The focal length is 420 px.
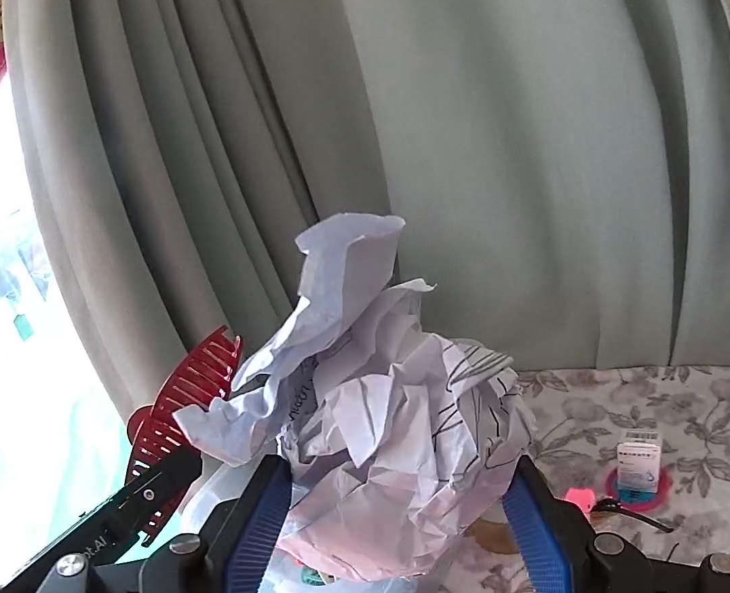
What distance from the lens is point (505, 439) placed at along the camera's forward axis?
0.301 feet

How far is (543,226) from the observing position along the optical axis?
46.7 centimetres

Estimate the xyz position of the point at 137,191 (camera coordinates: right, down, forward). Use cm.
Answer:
(-22.5, -11.0, 36.1)

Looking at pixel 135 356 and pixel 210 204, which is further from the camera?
pixel 210 204

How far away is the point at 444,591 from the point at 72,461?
1274mm

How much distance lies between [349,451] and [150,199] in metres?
0.37

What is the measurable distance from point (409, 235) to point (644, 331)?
33.0cm

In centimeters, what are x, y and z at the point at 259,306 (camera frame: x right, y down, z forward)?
(-13.5, 1.1, 52.6)

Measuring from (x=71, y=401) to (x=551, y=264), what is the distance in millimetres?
1419

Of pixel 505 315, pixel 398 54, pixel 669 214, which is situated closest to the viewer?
pixel 669 214

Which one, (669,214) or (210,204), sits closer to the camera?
(669,214)

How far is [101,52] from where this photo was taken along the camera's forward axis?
312 millimetres

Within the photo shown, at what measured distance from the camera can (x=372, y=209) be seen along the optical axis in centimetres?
55.2

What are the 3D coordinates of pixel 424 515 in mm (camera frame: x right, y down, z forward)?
(14, 51, 88)

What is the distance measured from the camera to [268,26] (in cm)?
46.5

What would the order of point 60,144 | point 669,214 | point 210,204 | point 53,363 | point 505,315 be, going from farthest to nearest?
point 53,363
point 505,315
point 210,204
point 669,214
point 60,144

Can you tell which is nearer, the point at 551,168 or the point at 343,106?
the point at 551,168

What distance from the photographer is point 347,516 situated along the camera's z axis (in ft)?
0.30

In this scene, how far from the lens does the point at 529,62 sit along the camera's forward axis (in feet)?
1.20

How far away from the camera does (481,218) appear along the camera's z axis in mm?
478

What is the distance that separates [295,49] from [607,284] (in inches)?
19.09

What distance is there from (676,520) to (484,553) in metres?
0.20

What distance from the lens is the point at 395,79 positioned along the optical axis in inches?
16.73
